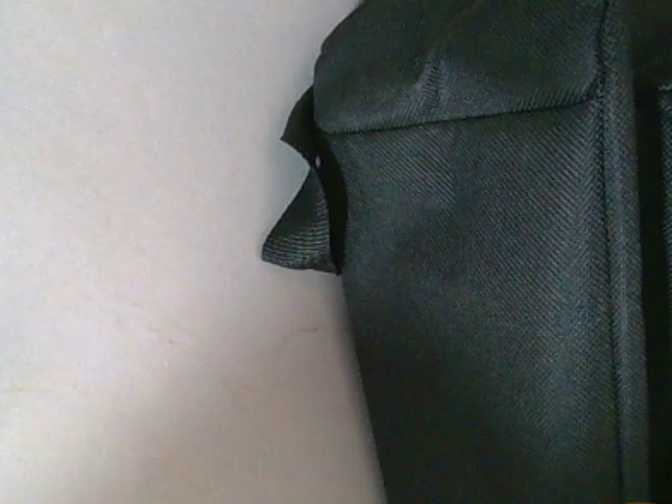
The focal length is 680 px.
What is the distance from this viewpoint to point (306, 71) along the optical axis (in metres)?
0.249

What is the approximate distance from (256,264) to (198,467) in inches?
2.77

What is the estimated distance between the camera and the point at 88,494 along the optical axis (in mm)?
195

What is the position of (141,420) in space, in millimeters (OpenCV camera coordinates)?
(-61, 53, 206)

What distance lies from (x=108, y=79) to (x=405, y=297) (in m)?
0.110

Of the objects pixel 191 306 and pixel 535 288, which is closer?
pixel 535 288

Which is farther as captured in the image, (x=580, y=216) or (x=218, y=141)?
(x=218, y=141)

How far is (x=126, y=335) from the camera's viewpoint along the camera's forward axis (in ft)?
0.670

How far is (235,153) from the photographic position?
230 mm

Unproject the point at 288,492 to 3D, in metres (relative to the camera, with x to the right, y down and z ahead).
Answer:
(-0.017, 0.087, 0.240)

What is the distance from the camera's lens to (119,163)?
0.672 ft

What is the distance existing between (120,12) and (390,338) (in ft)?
0.423

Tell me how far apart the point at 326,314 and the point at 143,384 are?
0.244 feet

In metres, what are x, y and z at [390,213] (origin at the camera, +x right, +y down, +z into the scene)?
(0.016, -0.011, 0.200)

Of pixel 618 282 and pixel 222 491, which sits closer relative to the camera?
pixel 618 282

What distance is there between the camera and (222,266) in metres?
0.226

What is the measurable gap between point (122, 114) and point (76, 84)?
0.015m

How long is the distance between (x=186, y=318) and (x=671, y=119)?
0.149 m

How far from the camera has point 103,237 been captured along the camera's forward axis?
201 millimetres

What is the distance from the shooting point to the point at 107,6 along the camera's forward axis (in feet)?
0.668

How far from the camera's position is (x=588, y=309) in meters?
0.152
